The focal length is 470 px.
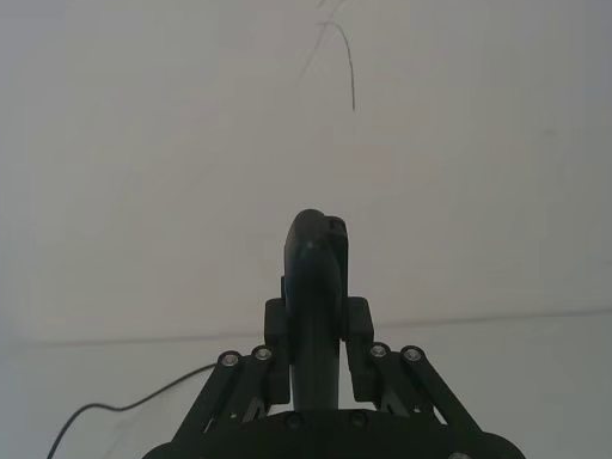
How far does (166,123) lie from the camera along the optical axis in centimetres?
65.7

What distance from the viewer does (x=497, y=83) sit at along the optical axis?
1.766 feet

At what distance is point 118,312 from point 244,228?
0.32 m

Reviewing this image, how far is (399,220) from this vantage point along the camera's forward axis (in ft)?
2.09

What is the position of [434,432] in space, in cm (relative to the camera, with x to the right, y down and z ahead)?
(3.0, 4.7, 11.1)

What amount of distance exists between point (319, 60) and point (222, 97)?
0.14 m

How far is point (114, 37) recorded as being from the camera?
0.62 metres

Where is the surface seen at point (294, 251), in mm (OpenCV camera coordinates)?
(-4, 7, 155)

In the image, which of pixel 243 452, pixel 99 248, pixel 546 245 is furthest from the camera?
pixel 99 248

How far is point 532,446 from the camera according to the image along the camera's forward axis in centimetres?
44.4

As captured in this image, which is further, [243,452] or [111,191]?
[111,191]

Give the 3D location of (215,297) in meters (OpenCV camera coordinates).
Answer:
(-0.147, 0.110, 0.764)

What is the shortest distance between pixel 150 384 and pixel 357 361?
2.011ft

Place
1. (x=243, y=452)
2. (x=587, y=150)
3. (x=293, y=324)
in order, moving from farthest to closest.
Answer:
(x=587, y=150)
(x=293, y=324)
(x=243, y=452)

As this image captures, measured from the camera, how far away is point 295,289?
157mm

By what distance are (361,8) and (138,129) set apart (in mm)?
352

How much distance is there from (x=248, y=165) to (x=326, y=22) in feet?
0.70

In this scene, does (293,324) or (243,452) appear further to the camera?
(293,324)

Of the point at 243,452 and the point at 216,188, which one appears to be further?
the point at 216,188

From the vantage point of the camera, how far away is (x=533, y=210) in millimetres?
589

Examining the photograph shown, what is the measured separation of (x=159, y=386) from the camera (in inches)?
26.62

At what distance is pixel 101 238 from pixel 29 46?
307 millimetres

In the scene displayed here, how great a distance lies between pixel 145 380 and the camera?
2.287 ft
